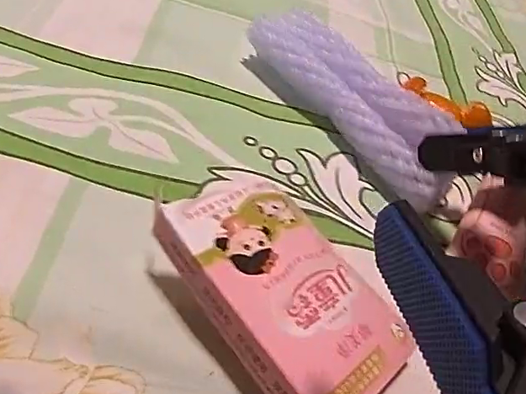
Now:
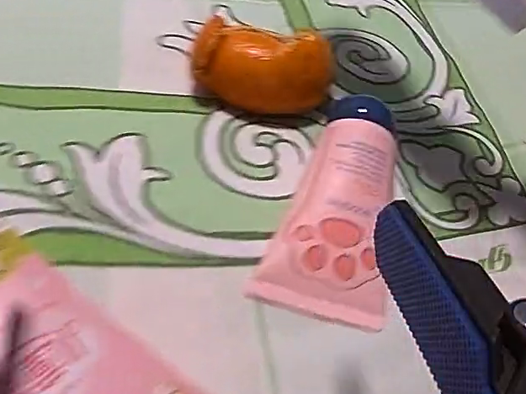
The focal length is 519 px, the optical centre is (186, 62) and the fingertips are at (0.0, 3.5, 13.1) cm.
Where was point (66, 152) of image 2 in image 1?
[300, 155]
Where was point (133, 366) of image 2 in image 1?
[377, 308]
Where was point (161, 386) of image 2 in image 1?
[393, 324]
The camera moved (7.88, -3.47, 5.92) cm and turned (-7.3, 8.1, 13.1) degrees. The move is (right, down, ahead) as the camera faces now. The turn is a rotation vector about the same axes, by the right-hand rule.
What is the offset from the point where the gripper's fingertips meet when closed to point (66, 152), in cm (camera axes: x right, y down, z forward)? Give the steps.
In image 1: (300, 155)
Lens distortion: small
Without the rotation = (300, 155) rotated by (7.3, -8.1, -13.1) degrees = (235, 68)
Parallax in x = 235 - 66 = 169 px
Pixels from centre = 235 - 186 = 49 px
Depth = (focal length * move right - pixels from centre * move ahead) / parallax = (519 * 7.88 - 49 * 5.92) / 169 = (4089.72 - 290.08) / 169 = 3799.64 / 169 = 22.5 cm
Right of the camera ~ -5.4 cm
Down from the camera ~ 4.0 cm
From the fingertips = (right, down, depth) - fingertips = (-5.4, 4.0, 22.5) - (0.0, 3.5, 13.1) = (-5.4, 0.5, 9.4) cm
Between the fingers? no
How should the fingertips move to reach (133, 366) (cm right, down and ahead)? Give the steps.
In image 1: (377, 308)
Lens distortion: too large to triangulate
Estimated depth ~ 13.0 cm
Right of the camera ~ -1.5 cm
Down from the camera ~ 8.7 cm
From the fingertips = (right, down, depth) - fingertips = (-1.5, 8.7, 13.0) - (0.0, 3.5, 13.1) = (-1.5, 5.2, -0.1) cm
Between the fingers? no
